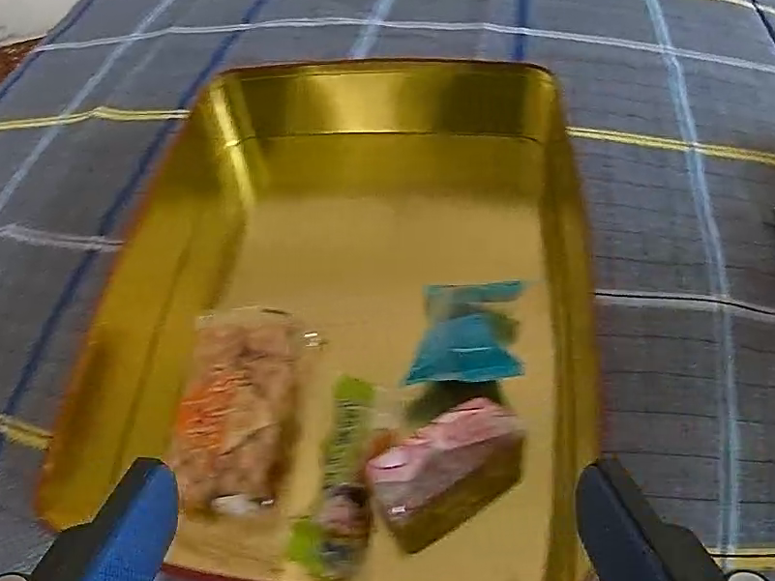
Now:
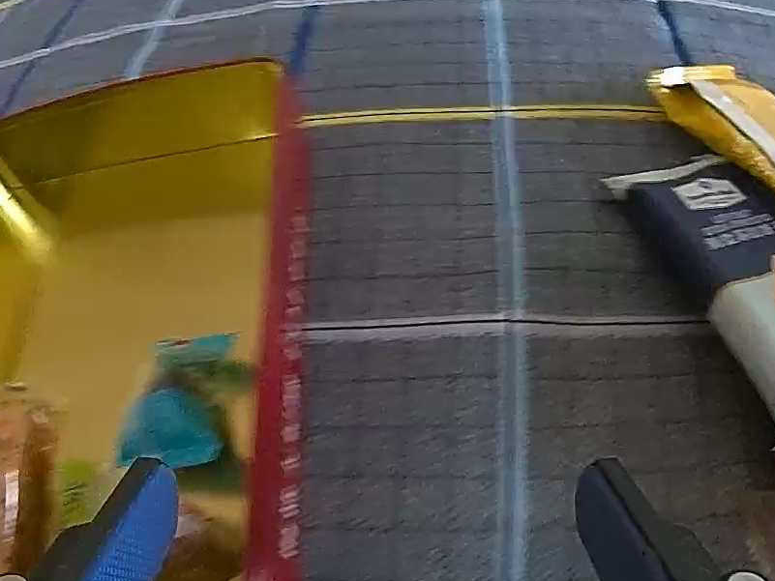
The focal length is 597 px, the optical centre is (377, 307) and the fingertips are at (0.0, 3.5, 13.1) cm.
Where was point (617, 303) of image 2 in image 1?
out of view
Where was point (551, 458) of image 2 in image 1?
[752, 407]
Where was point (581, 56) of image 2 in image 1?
[742, 112]
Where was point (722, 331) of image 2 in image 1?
out of view
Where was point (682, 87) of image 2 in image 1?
out of view
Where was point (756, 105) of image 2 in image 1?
out of view
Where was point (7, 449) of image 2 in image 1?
[276, 362]
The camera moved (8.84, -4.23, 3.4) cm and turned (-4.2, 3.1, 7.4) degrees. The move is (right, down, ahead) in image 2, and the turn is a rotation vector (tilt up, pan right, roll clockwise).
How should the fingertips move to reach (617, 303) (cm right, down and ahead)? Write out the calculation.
Same point in image 1: out of view, so can't triangulate
Estimated depth: about 20.4 cm
Right of the camera: about 8.7 cm
Down from the camera: about -0.1 cm
Offset = (right, down, depth) - fingertips = (8.7, -0.1, 20.4) - (0.0, 3.5, 13.1) = (8.7, -3.6, 7.3) cm
Would closing now pinch that exact spot? no
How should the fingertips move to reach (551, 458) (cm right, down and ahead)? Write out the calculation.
Same point in image 1: (752, 407)
Lens distortion: too large to triangulate
Estimated depth: about 18.1 cm
Right of the camera: about 5.6 cm
Down from the camera: about 4.9 cm
Offset = (right, down, depth) - fingertips = (5.6, 4.9, 18.1) - (0.0, 3.5, 13.1) = (5.6, 1.4, 5.0) cm
Would closing now pinch that exact spot? no
